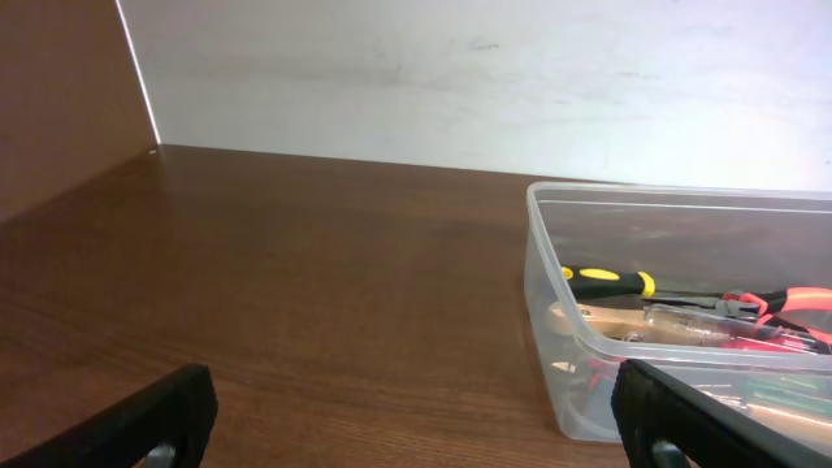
1. how far forward must the claw go to be level with the container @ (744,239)
Answer in inches.
10.8
2. If I wanted my jaws lined up with the container, how far would I slide sideways (inches)?
right 11.9
